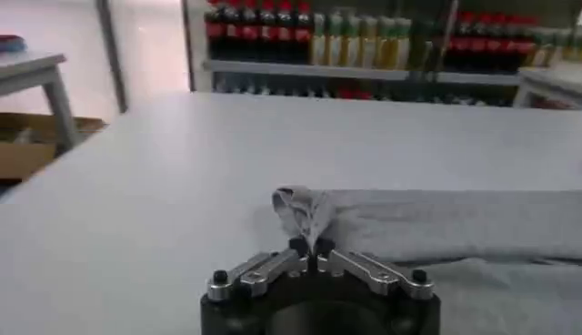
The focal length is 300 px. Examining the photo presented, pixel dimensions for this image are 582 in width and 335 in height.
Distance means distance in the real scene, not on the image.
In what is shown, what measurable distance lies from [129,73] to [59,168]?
1.877m

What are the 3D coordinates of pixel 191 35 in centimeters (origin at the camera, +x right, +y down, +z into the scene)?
(-38.8, -52.2, 115.2)

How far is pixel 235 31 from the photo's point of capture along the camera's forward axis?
1214 mm

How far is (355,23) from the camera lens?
1.220 meters

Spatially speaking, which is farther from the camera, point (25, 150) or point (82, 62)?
point (82, 62)

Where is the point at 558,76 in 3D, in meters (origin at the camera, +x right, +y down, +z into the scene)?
(0.955, -0.341, 1.067)

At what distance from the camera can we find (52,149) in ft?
5.142

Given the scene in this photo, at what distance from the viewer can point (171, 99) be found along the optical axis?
17.99 inches

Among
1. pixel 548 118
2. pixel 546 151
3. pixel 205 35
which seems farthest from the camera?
pixel 205 35

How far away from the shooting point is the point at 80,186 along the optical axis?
0.257m

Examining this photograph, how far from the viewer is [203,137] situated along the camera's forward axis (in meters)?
0.354

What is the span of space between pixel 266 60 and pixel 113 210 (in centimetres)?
115.3

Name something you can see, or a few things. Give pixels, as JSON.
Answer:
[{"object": "grey shirt", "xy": [455, 228]}, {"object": "cloth", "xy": [305, 212]}]

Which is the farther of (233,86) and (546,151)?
(233,86)

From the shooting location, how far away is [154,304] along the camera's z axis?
16.7 cm

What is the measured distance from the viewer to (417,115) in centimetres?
46.1

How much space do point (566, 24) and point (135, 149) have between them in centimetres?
174.8

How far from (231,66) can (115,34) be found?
1007 mm
